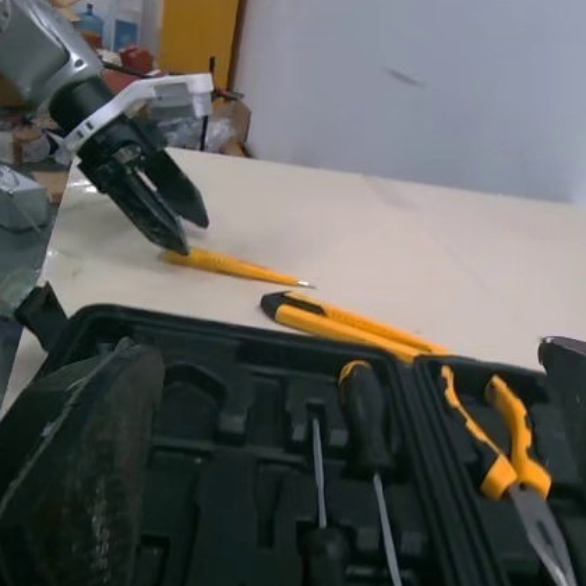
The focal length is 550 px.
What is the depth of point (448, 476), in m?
0.27
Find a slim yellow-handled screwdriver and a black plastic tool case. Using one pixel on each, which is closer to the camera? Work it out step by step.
Slim yellow-handled screwdriver: pixel (203, 260), depth ≈ 44.3 cm
Black plastic tool case: pixel (228, 511), depth ≈ 22.7 cm
Comparison: 22.7 < 44.3
Closer to the camera: black plastic tool case
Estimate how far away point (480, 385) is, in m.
0.36
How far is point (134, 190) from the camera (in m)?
0.41
